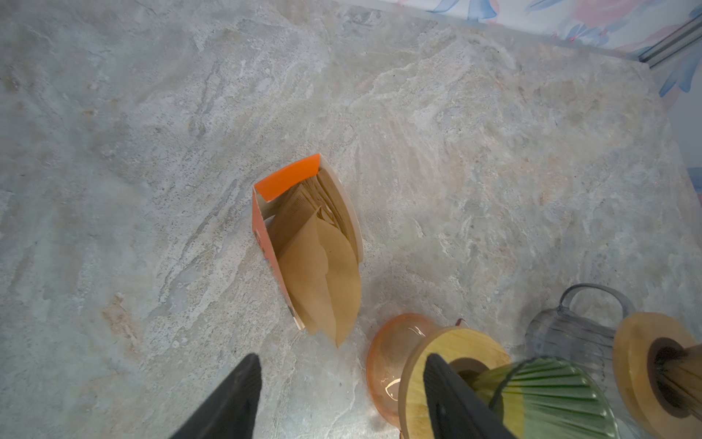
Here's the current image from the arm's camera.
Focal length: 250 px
**Question:** The orange box seen at (283, 179) sideways from the fingers: how far? (Unit: m)
**Answer:** left by 0.041

**Question:** How far does the hand have to reach forward to get level with the orange box seen at (283, 179)? (Unit: m) Digits only.
**Answer:** 0.105

**Question:** In the wrist-mounted camera's frame, is an up or a down shift needed to point at the orange box seen at (283, 179)?
**Answer:** up

